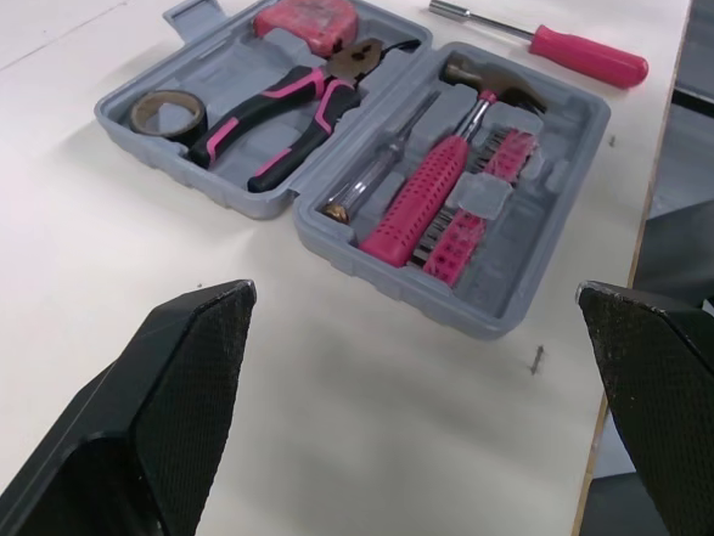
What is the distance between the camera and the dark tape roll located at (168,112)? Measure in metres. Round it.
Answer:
~0.27 metres
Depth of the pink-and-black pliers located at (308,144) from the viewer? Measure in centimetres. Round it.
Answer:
~26 centimetres
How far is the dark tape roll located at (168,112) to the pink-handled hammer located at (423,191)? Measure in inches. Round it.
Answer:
~6 inches
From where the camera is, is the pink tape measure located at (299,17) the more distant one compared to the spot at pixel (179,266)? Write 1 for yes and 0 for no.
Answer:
1
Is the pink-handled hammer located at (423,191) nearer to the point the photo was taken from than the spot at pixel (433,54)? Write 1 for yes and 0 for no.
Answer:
1
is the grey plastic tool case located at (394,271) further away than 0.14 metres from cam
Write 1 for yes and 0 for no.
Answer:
1
